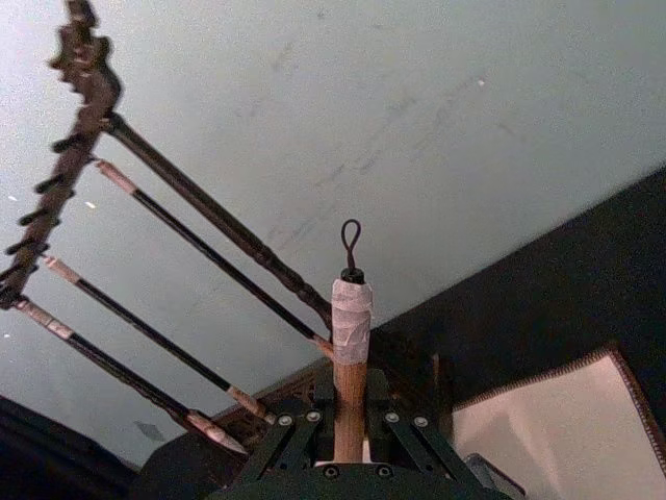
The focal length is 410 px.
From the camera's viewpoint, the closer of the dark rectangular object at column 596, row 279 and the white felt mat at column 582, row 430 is the white felt mat.
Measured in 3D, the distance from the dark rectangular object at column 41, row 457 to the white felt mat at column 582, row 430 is forty-two inches.
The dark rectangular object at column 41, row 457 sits thirty-five inches from the camera.
